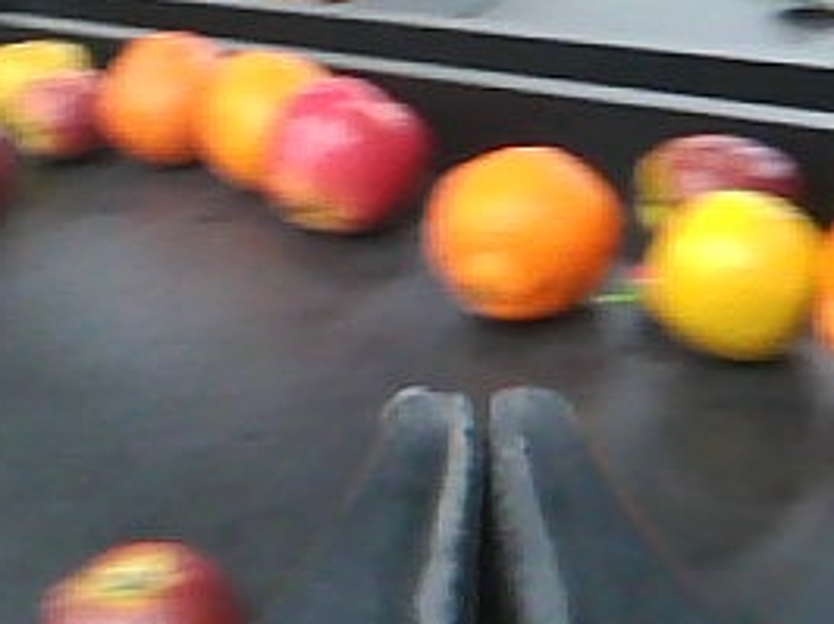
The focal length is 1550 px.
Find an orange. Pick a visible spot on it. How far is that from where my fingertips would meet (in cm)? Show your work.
Where the fingertips would meet: pixel (474, 509), depth ≈ 12.0 cm
Orange: pixel (522, 224), depth ≈ 79.3 cm
Forward = object depth - fingertip depth = 79.3 - 12.0 = 67.3 cm
Right of the fingertips ≈ 2.5 cm
Down from the fingertips ≈ 2.2 cm
Distance = √(forward² + right² + down²) = √(67.3² + 2.5² + 2.2²) = 67.4 cm
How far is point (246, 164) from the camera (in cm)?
101.5
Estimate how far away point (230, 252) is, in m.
0.959
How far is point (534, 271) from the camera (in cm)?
79.2
